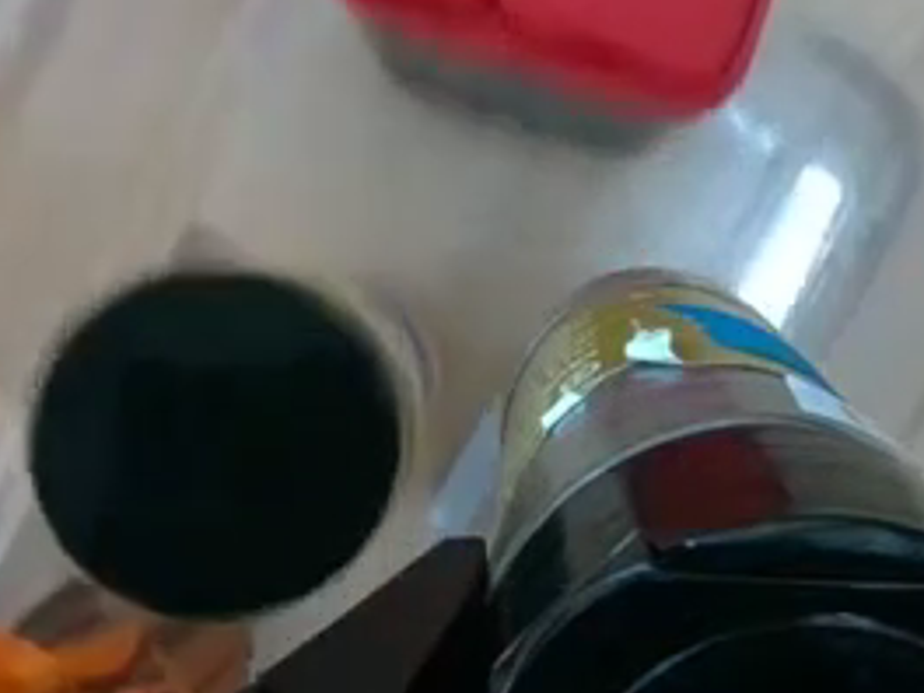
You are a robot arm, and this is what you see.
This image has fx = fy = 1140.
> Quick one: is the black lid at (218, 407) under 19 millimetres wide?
No.
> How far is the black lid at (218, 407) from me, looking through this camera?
About 5.4 inches.
